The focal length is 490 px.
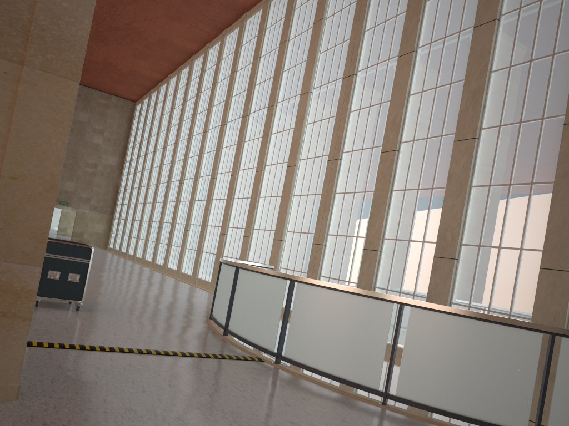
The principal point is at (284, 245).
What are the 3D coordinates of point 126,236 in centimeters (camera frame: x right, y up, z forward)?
(-1604, 88, 5008)

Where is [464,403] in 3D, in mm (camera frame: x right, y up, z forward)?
(2691, -2374, 7360)

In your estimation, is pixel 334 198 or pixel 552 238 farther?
pixel 334 198

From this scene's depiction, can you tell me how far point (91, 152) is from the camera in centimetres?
5584

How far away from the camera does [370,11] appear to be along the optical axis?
1982 centimetres

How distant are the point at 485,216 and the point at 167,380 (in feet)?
32.5

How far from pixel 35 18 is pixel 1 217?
2126mm

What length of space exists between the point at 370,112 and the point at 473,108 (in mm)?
5061

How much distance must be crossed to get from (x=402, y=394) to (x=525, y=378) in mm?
1809

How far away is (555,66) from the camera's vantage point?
1240cm

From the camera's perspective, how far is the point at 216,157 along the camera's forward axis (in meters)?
31.5

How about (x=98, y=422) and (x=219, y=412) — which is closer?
(x=98, y=422)

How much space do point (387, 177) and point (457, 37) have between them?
15.9 feet

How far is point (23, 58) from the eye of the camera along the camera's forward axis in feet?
16.9

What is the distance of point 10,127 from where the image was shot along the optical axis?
5.15 m

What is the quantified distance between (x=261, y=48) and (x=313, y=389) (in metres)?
24.7

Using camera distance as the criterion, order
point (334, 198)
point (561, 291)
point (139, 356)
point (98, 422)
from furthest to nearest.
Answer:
point (334, 198) > point (561, 291) > point (139, 356) > point (98, 422)

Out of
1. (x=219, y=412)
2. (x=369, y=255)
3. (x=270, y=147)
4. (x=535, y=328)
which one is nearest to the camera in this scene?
(x=219, y=412)

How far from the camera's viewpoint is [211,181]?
3149 cm

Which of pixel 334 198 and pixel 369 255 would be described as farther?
pixel 334 198

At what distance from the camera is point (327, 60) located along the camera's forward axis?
22.1 m

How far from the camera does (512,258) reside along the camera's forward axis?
1250cm

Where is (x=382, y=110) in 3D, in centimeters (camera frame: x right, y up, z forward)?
(360, 495, 1805)
